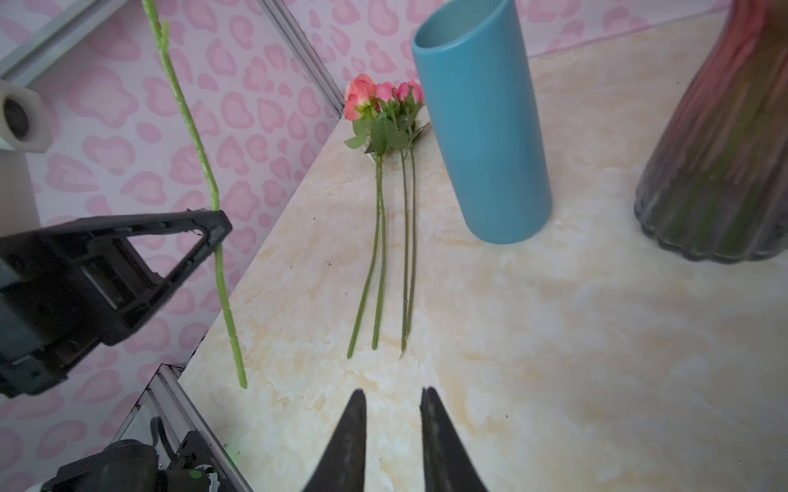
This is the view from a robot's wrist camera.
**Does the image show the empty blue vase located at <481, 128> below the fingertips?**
no

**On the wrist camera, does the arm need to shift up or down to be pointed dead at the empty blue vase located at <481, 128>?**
up

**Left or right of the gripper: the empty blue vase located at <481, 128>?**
right

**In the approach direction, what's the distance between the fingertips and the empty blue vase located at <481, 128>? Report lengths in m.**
0.166

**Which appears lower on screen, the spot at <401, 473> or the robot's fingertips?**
the spot at <401, 473>

